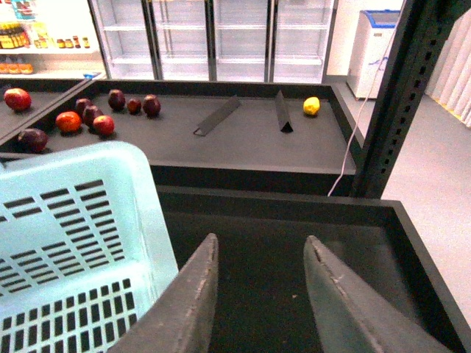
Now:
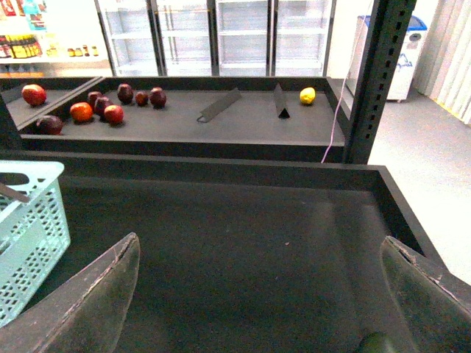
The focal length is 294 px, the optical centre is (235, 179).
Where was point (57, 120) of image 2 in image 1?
[40, 133]
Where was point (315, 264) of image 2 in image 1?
hidden
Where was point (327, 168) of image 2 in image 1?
[338, 204]
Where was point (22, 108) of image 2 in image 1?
[5, 114]
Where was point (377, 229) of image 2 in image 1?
[392, 275]
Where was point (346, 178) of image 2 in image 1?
[357, 213]
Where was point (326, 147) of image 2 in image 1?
[336, 176]
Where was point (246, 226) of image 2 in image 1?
[249, 273]
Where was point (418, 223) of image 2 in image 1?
[441, 280]
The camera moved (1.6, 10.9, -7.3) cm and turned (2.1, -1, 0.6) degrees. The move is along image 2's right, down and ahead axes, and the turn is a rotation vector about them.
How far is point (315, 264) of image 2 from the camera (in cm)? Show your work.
In image 1: hidden, so can't triangulate
Depth by eye ~ 58.9 cm
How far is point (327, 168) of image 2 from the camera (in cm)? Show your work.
In image 1: (338, 204)
Lens distortion: small
Corrected for the turn = (338, 204) rotated by (-2.1, 1, -0.6) degrees = (345, 214)
Shift in y = 214 - 168 = 46 px
Pixels from centre = 214 - 179 = 35 px
Depth = (focal length * move down - pixels from centre * move ahead) / shift = (294 * 10.9 - 35 * (-7.3)) / 46 = (3204.6 - (-255.5)) / 46 = 3460.1 / 46 = 75.2 cm
